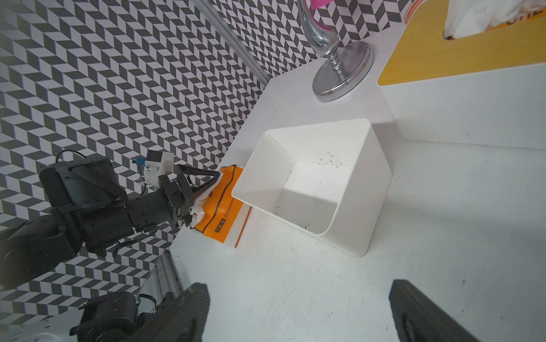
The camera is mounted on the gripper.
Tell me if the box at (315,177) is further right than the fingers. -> yes
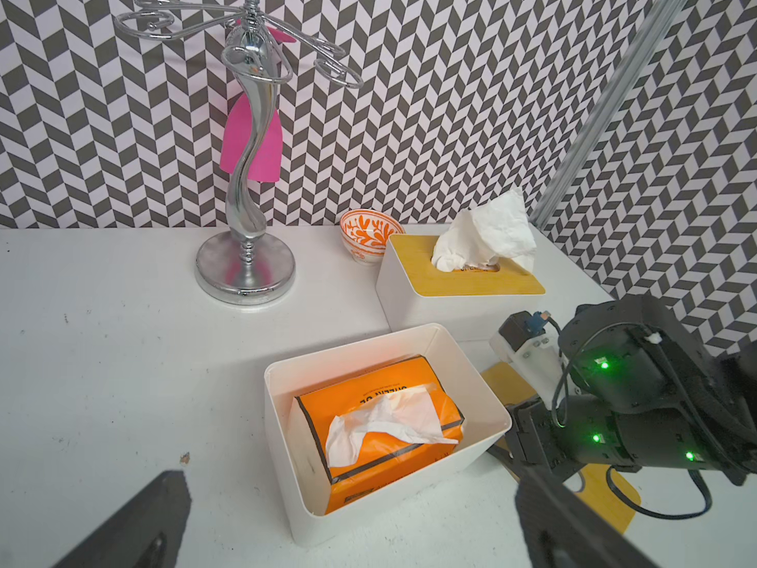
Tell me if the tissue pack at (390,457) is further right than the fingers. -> yes
